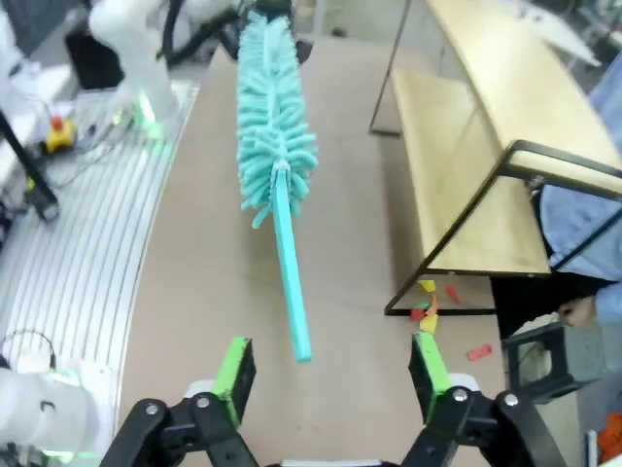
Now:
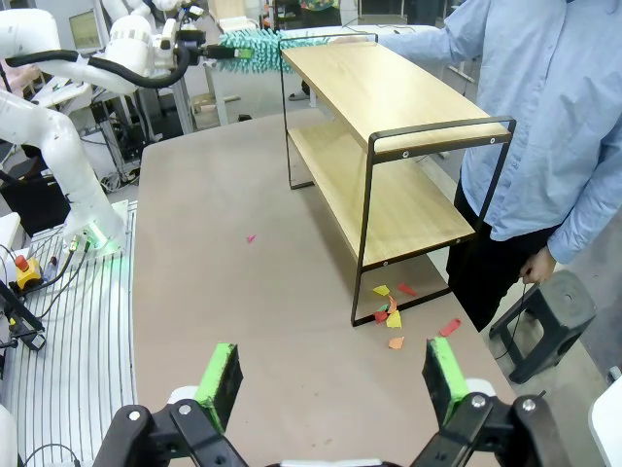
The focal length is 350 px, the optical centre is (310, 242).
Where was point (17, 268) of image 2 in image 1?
[52, 128]
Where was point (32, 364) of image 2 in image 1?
[38, 235]
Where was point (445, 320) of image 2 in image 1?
[478, 343]
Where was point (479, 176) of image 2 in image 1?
[567, 202]
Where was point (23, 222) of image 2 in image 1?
[79, 75]
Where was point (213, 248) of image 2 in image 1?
hidden
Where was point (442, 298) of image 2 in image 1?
[484, 317]
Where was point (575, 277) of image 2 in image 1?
[600, 332]
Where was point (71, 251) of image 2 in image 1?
[113, 124]
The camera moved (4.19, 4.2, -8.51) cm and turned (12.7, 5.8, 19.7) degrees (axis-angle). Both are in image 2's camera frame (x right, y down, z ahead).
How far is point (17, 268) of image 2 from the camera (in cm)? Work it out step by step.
In image 1: (52, 128)
Lens distortion: too large to triangulate
Depth ≈ 78.2 cm
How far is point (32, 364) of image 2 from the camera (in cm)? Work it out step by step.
In image 1: (38, 235)
Lens distortion: too large to triangulate
Depth ≈ 65.6 cm
